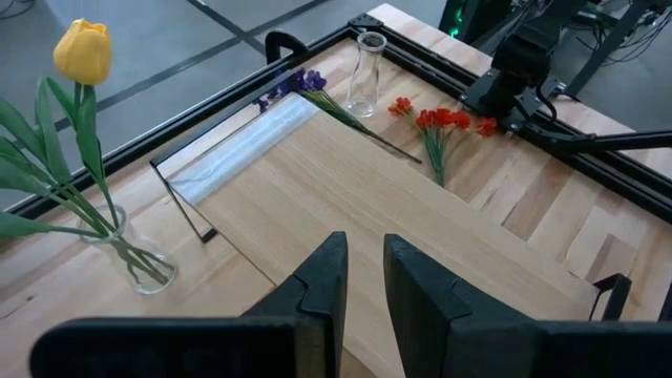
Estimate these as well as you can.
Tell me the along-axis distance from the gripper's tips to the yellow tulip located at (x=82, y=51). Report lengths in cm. 16.0 centimeters
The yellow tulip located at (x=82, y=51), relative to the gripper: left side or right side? Left
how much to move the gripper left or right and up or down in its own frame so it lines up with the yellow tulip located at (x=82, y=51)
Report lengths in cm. Left 19.2 centimeters, then up 6.7 centimeters
